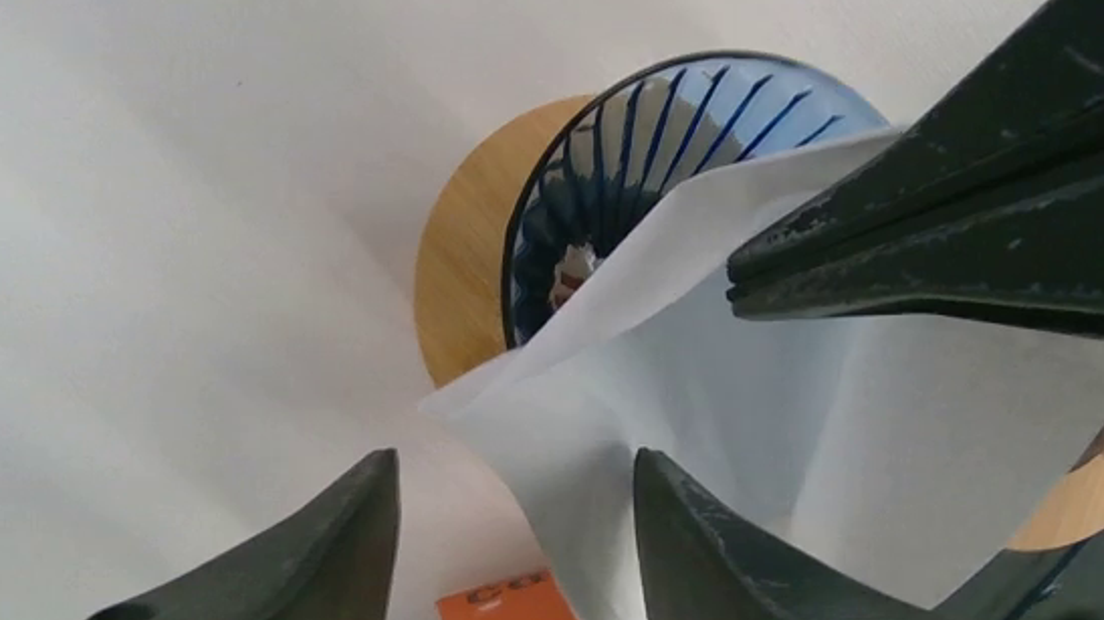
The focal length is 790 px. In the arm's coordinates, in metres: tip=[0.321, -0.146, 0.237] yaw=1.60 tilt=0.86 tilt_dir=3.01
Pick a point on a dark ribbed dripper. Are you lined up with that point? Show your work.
Dark ribbed dripper: pixel (677, 154)
Spot straight below the gripper: (511, 475)
Error right in the image ≈ 0.043 m
Error up in the image ≈ 0.068 m
Image right, in the arm's axes = (cos(yaw), sin(yaw)) = (cos(1.60), sin(1.60)) = (-0.029, 1.000)
Image up, in the arm's axes = (-sin(yaw), cos(yaw)) = (-1.000, -0.029)
Move = error right × image right + error up × image up = 0.043 × (-0.029, 1.000) + 0.068 × (-1.000, -0.029) = (-0.069, 0.041) m
Goal = tip + move = (0.321, -0.146) + (-0.069, 0.041) = (0.252, -0.105) m
Length of the move = √((-0.069)² + 0.041²) = 0.080 m
Lined up (within 0.02 m)? 0.080 ≥ 0.02, so no
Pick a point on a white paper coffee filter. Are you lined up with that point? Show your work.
White paper coffee filter: pixel (755, 415)
Spot straight below the gripper: (511, 475)
Error right in the image ≈ 0.047 m
Error up in the image ≈ 0.011 m
Image right, in the arm's axes = (cos(yaw), sin(yaw)) = (cos(1.60), sin(1.60)) = (-0.029, 1.000)
Image up, in the arm's axes = (-sin(yaw), cos(yaw)) = (-1.000, -0.029)
Move = error right × image right + error up × image up = 0.047 × (-0.029, 1.000) + 0.011 × (-1.000, -0.029) = (-0.012, 0.047) m
Goal = tip + move = (0.321, -0.146) + (-0.012, 0.047) = (0.309, -0.099) m
Length of the move = √((-0.012)² + 0.047²) = 0.049 m
Lined up (within 0.02 m)? 0.049 ≥ 0.02, so no
